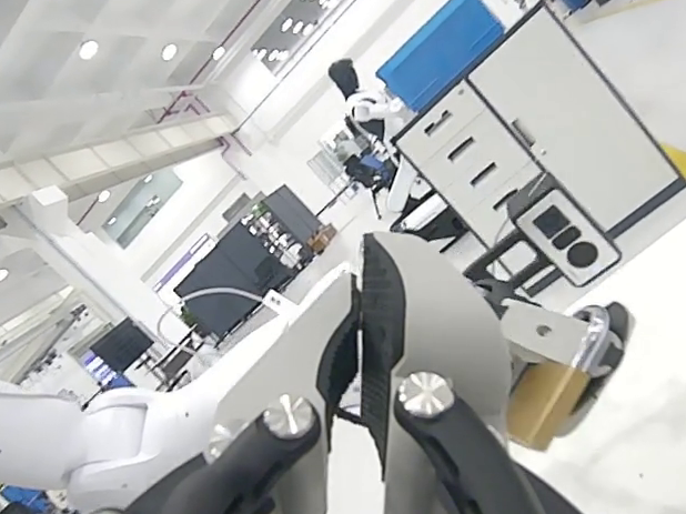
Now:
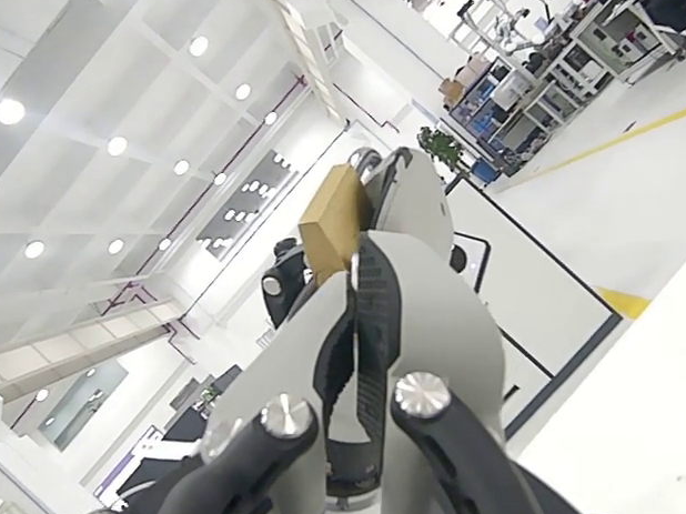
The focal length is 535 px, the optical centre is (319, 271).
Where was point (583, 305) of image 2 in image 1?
[650, 164]
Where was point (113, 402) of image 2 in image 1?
[170, 208]
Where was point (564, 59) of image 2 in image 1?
out of view
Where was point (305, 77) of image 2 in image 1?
out of view
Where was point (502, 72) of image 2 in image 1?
out of view
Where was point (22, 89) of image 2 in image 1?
out of view
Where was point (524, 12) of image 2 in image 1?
out of view
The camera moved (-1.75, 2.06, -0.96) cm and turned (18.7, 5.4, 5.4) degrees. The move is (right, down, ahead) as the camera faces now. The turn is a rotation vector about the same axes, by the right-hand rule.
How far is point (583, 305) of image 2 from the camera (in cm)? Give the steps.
In image 1: (650, 164)
Lens distortion: too large to triangulate
Depth by eye: about 210.1 cm
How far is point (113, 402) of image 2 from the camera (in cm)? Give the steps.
In image 1: (170, 208)
Lens distortion: small
Corrected for the turn = (170, 208) rotated by (-18.7, -5.4, -5.4) degrees = (113, 403)
Parallax in y = 403 - 402 = 1 px, too small to triangulate
Depth by eye: about 700.6 cm
